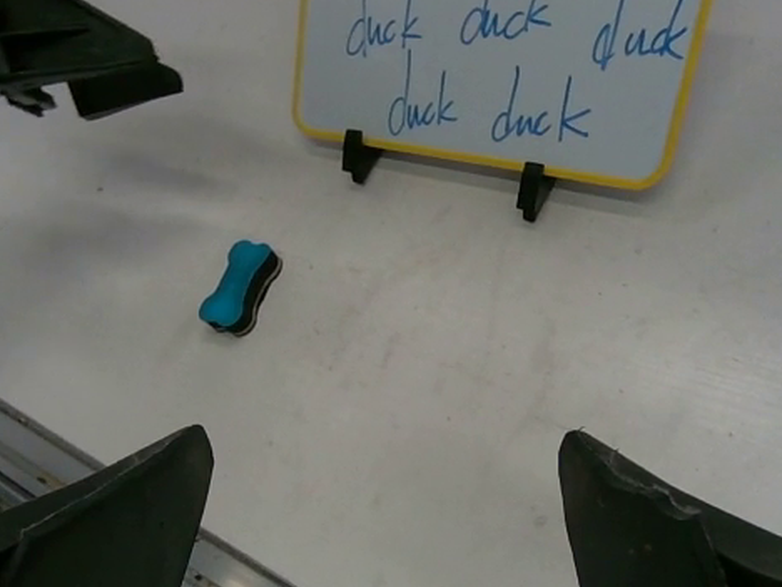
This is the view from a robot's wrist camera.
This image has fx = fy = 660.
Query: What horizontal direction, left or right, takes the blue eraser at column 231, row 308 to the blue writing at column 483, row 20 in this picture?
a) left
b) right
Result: b) right
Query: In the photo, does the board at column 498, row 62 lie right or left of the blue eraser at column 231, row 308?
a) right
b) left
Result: a) right
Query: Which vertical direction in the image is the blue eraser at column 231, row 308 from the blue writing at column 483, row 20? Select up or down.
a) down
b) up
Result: a) down
